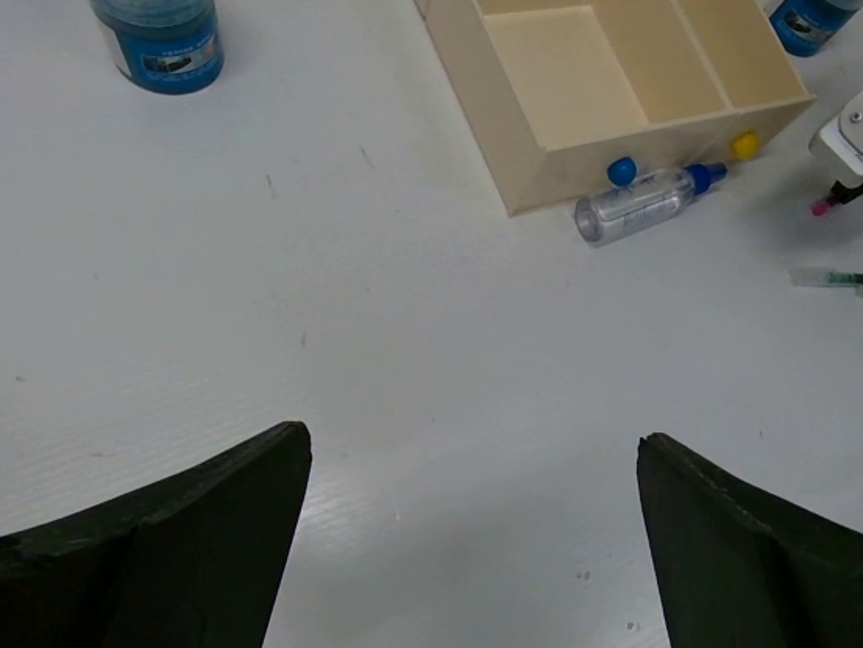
What is the projected distance from the fingertips to the blue ball at x=621, y=174 along the approach direction? about 28 centimetres
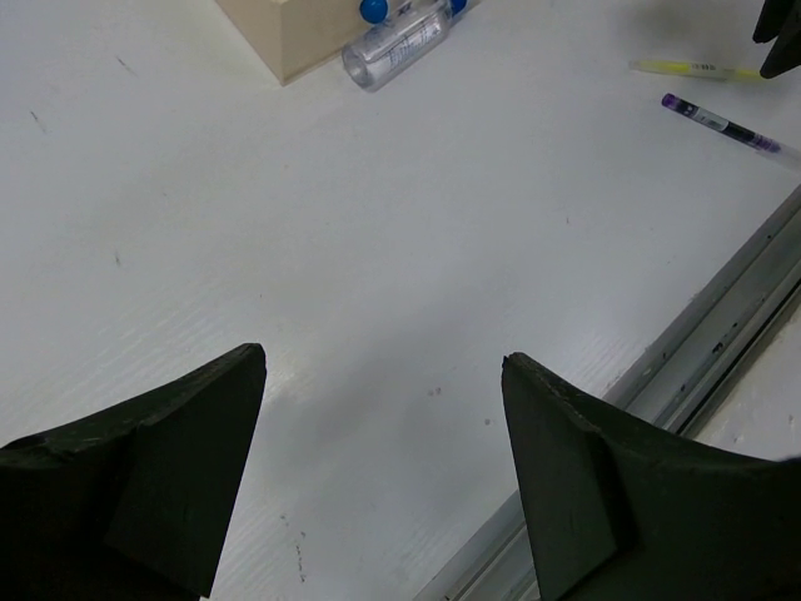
What is the projected distance from the fingertips to the yellow pen at x=668, y=68 along the approach direction? about 34 centimetres
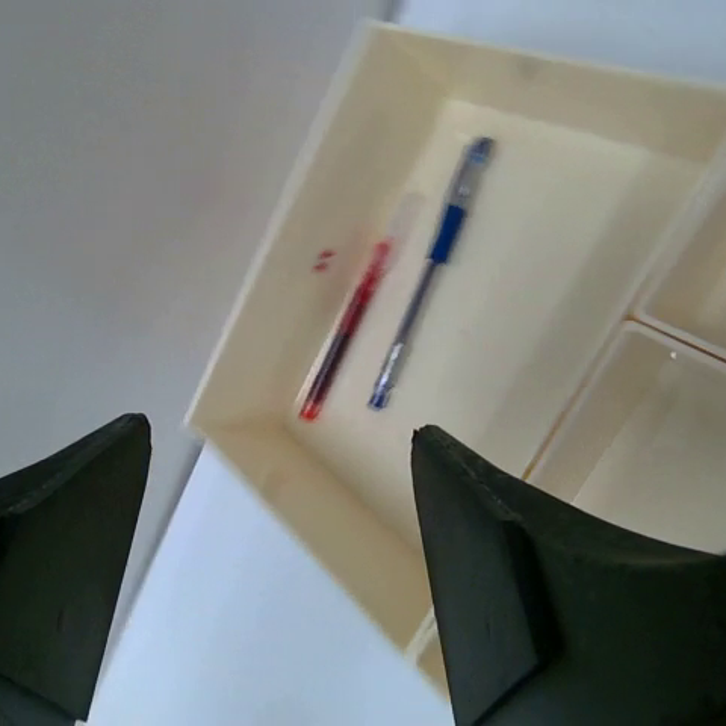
What is the projected distance from the fingertips to the red pen at x=359, y=301 along the approach direction? about 17 centimetres
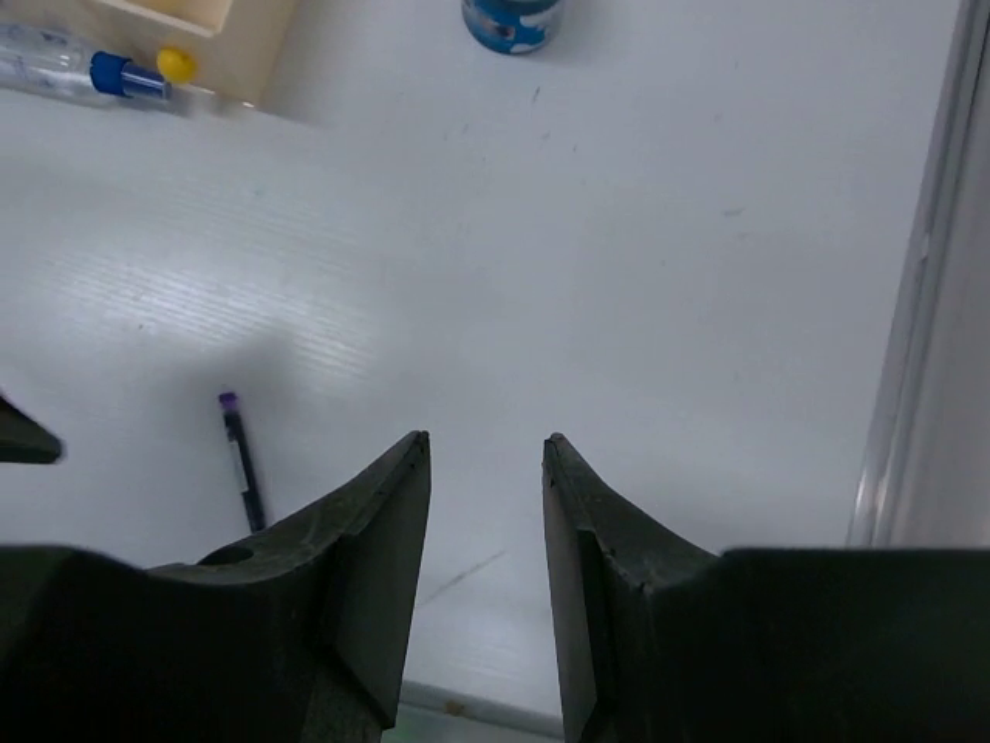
What is the projected distance from the fingertips to the blue cap at x=115, y=76 along the approach direction? about 27 centimetres
